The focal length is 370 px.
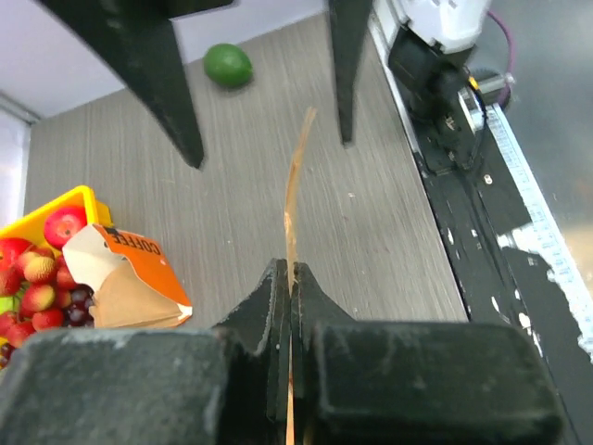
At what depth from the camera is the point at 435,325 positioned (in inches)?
1.43

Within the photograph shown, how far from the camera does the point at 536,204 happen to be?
448 millimetres

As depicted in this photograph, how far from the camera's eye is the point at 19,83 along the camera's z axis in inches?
27.84

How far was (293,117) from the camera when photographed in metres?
0.586

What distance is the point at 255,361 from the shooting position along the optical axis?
4.4 centimetres

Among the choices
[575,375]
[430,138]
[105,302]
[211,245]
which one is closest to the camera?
[575,375]

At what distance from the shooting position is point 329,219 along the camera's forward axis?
0.518 metres

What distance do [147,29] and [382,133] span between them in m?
0.427

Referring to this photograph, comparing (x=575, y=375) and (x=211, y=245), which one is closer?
(x=575, y=375)

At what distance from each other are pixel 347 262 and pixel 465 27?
0.981ft

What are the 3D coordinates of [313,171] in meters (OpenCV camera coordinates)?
(0.024, -0.080, 0.547)

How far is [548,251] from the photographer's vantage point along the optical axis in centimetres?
42.8

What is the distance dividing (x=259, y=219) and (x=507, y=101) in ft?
1.263

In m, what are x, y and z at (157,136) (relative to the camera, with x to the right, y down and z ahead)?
(-0.253, -0.158, 0.654)

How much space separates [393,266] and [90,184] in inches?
21.84

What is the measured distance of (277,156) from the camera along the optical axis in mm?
572

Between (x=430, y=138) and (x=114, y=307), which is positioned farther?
(x=430, y=138)

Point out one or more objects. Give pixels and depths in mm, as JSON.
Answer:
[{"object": "green lime", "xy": [227, 64], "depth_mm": 591}]
